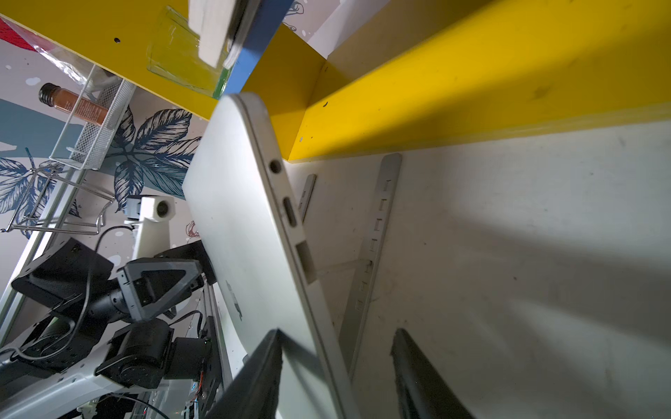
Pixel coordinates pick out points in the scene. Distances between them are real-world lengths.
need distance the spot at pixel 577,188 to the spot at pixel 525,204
21 mm

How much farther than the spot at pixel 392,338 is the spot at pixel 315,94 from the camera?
269 mm

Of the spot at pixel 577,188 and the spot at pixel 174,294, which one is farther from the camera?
the spot at pixel 174,294

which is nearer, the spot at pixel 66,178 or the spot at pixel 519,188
the spot at pixel 519,188

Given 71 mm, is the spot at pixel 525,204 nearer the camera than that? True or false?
false

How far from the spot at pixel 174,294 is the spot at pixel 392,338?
257 mm

